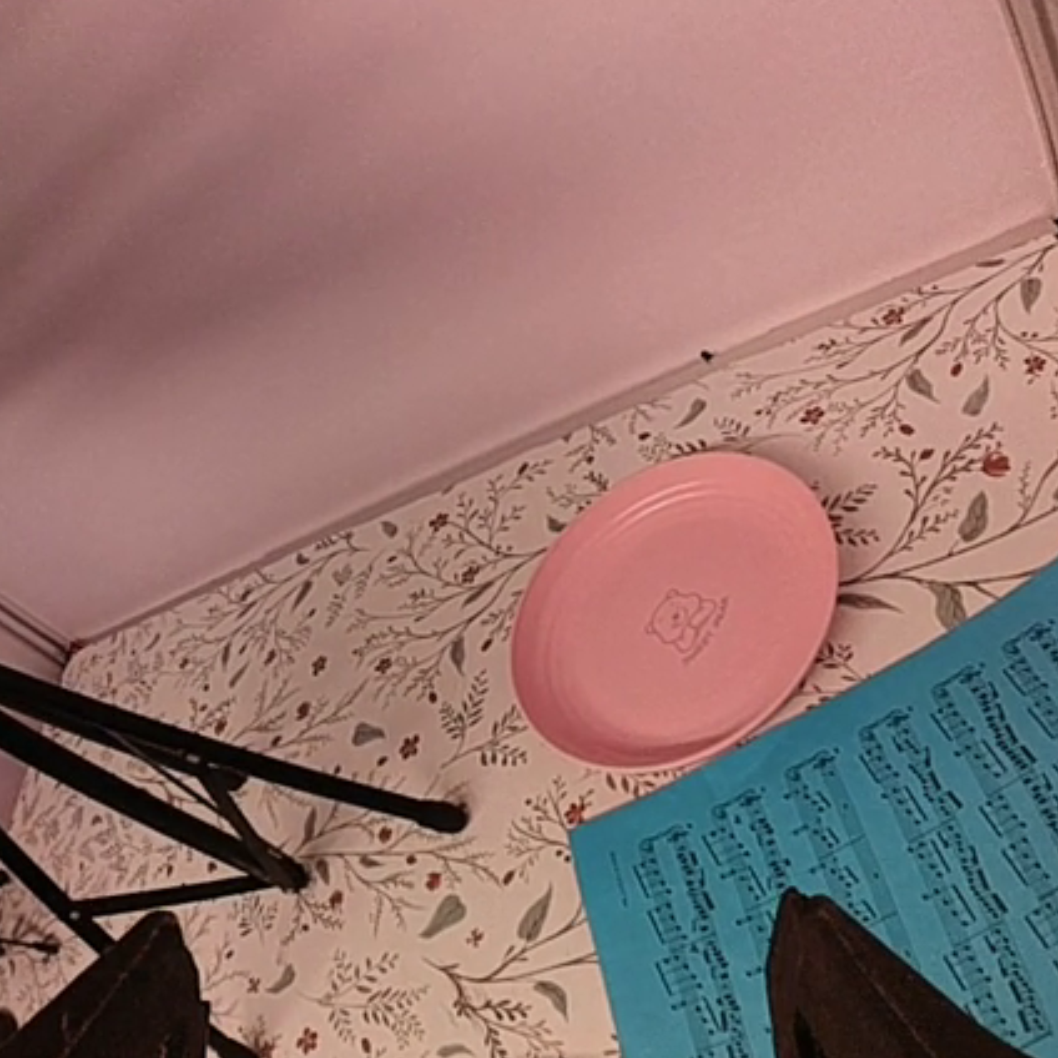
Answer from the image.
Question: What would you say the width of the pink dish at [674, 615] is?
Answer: About 19 centimeters

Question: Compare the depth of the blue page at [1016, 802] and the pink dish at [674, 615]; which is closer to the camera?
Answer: The blue page

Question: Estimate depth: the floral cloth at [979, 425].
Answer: About 41 centimeters

